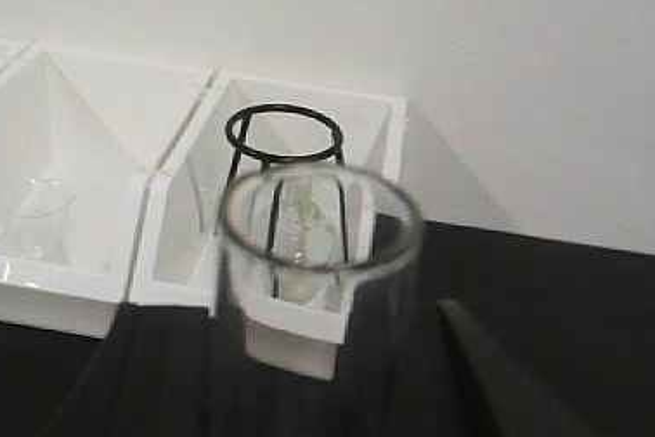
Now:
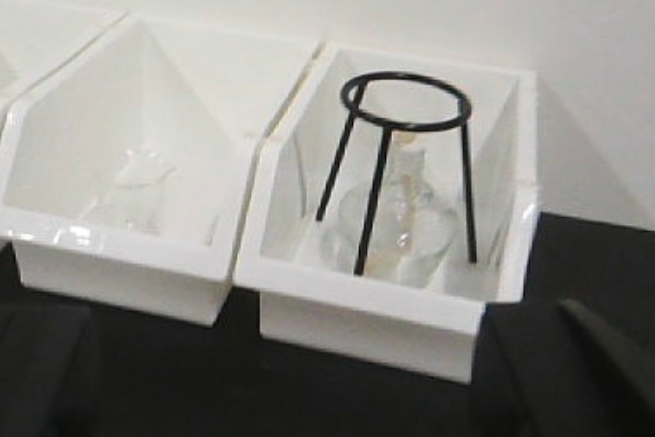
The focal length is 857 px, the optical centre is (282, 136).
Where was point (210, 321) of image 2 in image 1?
[109, 335]
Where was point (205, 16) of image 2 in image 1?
[107, 47]
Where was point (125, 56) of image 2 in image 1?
[31, 87]
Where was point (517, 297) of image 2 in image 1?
hidden
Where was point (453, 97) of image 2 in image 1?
[328, 129]
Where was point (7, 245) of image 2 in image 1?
out of view
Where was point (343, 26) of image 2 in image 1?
[235, 56]
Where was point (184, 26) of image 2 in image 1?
[87, 57]
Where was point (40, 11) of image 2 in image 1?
out of view
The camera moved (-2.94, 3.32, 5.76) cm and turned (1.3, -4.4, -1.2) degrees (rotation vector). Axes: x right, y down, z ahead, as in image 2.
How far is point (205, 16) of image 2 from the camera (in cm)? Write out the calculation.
In image 1: (107, 47)
Lens distortion: small
Corrected for the turn = (107, 47) rotated by (-1.3, 4.4, 1.2) degrees = (177, 65)
Parallax in y = 65 - 16 = 49 px
Pixels from centre = 65 - 136 = -71 px
Depth = (focal length · move down - pixels from centre · move ahead) / parallax = (857 · 3.32 - (-71) · 5.76) / 49 = (2845.24 - (-408.96)) / 49 = 3254.2 / 49 = 66.4 cm
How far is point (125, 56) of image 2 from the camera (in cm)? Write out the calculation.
In image 1: (31, 87)
Lens distortion: small
Corrected for the turn = (31, 87) rotated by (-1.3, 4.4, 1.2) degrees = (102, 103)
Parallax in y = 103 - 56 = 47 px
Pixels from centre = 103 - 136 = -33 px
Depth = (focal length · move down - pixels from centre · move ahead) / parallax = (857 · 3.32 - (-33) · 5.76) / 47 = (2845.24 - (-190.08)) / 47 = 3035.32 / 47 = 64.6 cm
